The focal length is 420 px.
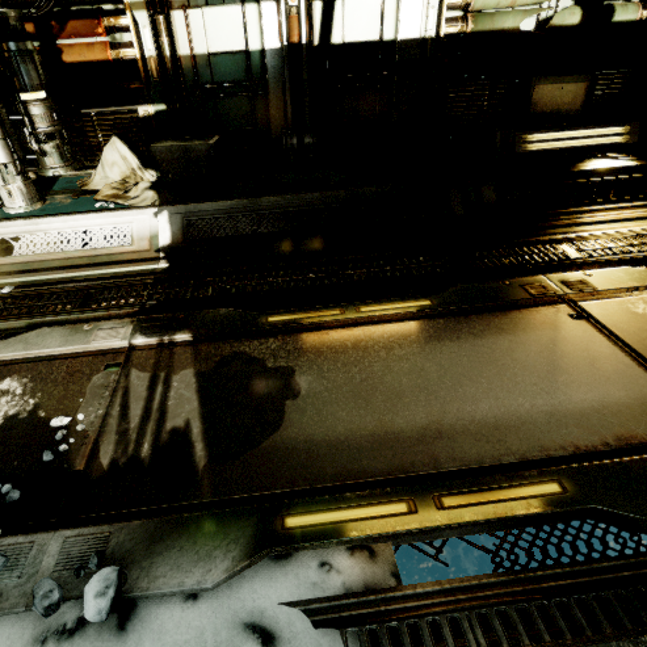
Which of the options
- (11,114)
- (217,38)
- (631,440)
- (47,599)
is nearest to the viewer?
(47,599)

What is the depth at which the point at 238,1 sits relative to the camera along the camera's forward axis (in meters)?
5.04

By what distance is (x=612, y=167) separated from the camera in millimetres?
5195

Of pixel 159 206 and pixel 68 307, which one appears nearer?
pixel 68 307

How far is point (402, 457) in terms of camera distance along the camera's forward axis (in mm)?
2394

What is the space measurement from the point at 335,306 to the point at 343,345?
1.58ft

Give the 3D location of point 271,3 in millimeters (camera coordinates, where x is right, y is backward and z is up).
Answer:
(-671, -5087, 4045)

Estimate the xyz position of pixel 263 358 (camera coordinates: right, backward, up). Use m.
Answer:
(-0.45, -3.08, -0.26)

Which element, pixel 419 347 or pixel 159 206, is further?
pixel 159 206

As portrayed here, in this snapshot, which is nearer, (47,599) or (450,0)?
(47,599)

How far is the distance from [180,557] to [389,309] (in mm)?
2316

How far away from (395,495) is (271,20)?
226 inches

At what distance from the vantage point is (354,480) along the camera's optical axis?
227 centimetres

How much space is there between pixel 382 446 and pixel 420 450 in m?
0.21

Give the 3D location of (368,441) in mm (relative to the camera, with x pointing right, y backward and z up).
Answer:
(248, -2480, -677)

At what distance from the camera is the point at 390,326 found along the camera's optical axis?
3394mm

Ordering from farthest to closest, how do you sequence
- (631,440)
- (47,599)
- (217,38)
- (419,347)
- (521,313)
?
1. (217,38)
2. (521,313)
3. (419,347)
4. (631,440)
5. (47,599)

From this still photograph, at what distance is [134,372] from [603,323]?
3.54 m

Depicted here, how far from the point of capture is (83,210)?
453 cm

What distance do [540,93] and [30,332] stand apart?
6377 millimetres

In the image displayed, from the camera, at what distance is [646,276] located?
386 centimetres

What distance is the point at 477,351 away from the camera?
3.13 meters

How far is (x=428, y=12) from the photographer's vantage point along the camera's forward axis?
5460 mm
